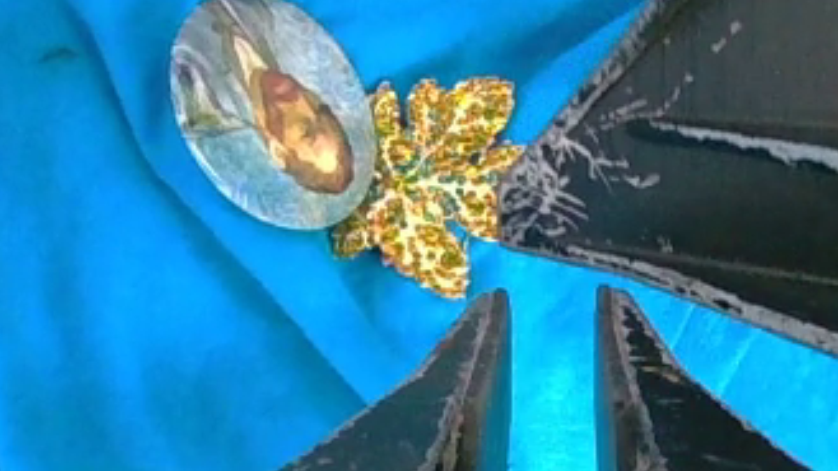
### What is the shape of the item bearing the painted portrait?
The item bearing the portrait appears oval.

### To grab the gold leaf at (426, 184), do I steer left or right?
left

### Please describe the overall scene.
A glittering golden leaf-shaped ornament and a picture of a bearded face lie on creased bright blue fabric. Two dark gripper fingers extend from the bottom edge, and a scuffed black object occupies the upper right.

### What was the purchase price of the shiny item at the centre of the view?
The purchase price cannot be determined from the photo.

